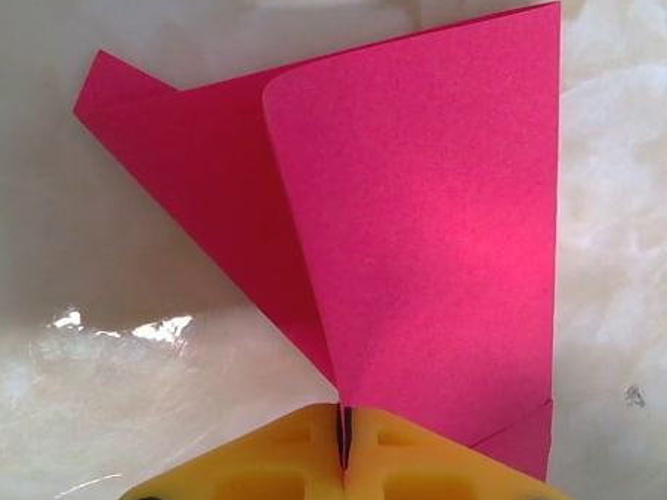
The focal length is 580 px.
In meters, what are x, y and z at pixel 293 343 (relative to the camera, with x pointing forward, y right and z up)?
(0.115, -0.008, -0.018)

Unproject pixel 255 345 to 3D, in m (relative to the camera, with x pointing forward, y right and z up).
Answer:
(0.118, -0.016, -0.019)

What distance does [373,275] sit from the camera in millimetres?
103

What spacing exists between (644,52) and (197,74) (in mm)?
96

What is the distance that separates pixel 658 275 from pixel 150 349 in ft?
0.434

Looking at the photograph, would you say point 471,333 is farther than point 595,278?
No

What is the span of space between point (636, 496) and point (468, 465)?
16.8 cm

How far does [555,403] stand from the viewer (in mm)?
163

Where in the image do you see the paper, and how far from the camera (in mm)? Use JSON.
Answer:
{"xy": [425, 206], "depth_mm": 103}

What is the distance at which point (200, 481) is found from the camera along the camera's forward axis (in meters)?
0.070

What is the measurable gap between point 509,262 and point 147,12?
83 millimetres

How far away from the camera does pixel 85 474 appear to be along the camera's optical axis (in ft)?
0.381

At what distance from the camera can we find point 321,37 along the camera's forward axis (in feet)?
0.320

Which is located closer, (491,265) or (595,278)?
(491,265)

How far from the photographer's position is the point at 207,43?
91 mm

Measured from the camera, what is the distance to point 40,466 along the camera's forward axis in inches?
4.40

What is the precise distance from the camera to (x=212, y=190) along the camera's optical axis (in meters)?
0.090
